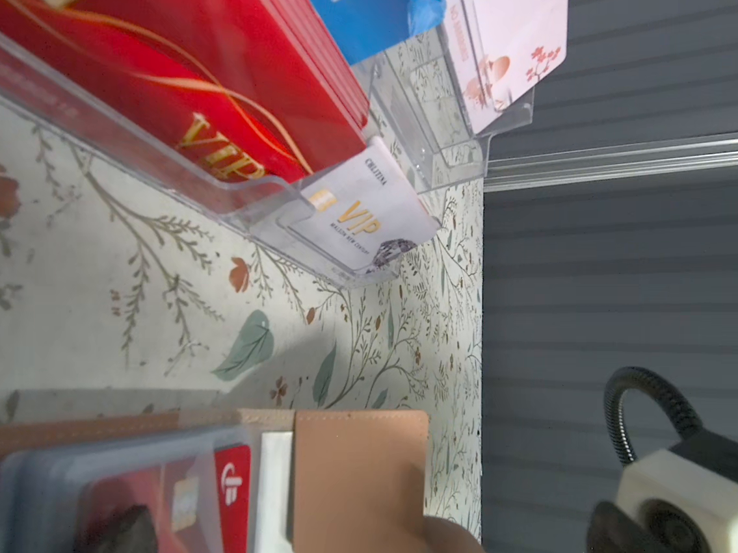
the surface at (x=6, y=140) camera depth:
9 cm
the surface at (x=171, y=172) to the surface at (x=405, y=310) straight line:
24 cm
distance camera to the surface at (x=199, y=297):
14 cm
